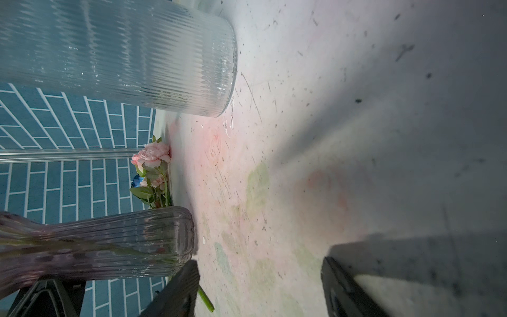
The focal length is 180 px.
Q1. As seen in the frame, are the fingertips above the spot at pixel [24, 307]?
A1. yes

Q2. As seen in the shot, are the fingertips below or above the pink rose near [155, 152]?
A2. below

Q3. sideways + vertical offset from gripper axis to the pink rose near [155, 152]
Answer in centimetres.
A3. left by 23.4 cm, then down by 7.6 cm

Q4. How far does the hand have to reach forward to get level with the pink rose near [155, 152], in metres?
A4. 0.315 m

